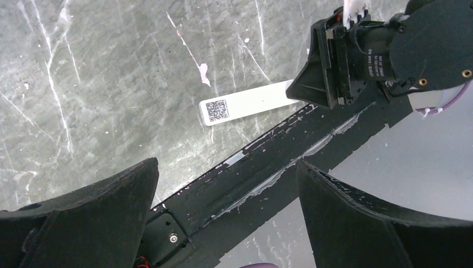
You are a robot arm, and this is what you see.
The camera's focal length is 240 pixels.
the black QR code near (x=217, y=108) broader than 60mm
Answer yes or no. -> No.
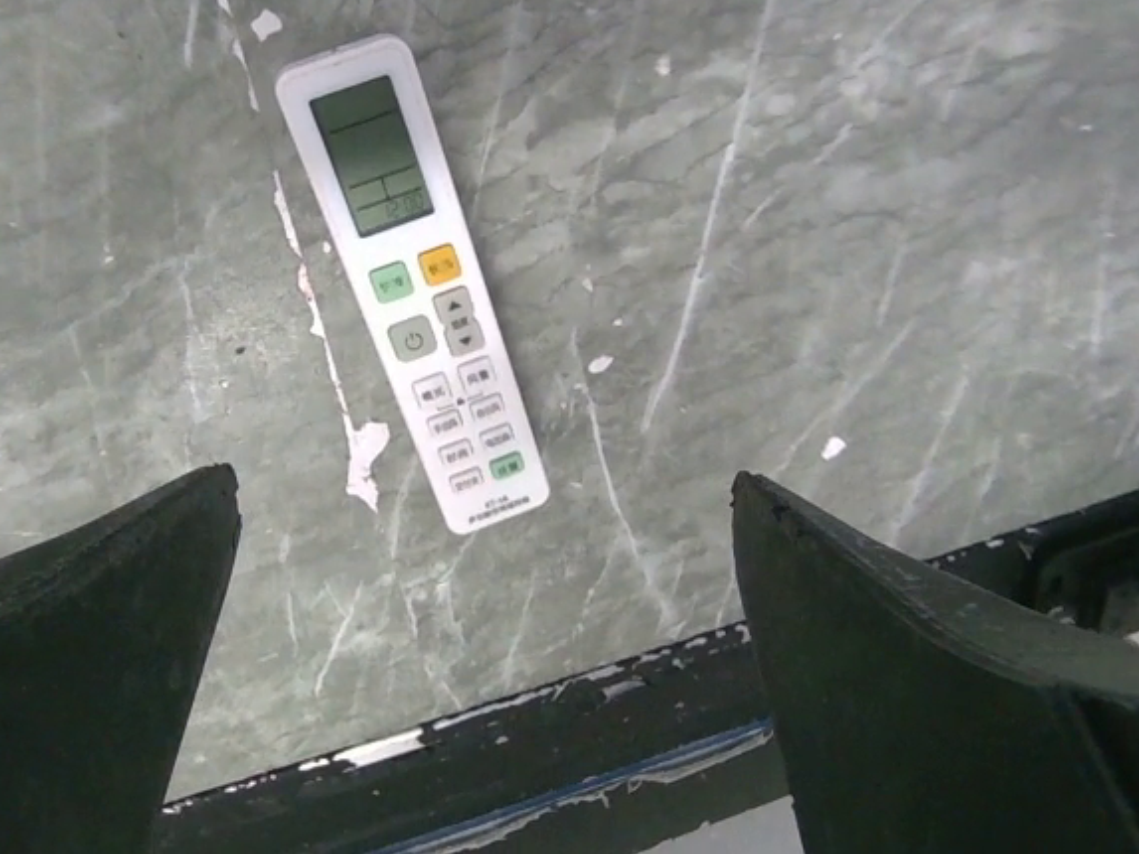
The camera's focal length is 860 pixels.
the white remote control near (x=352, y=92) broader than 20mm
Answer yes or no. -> Yes.
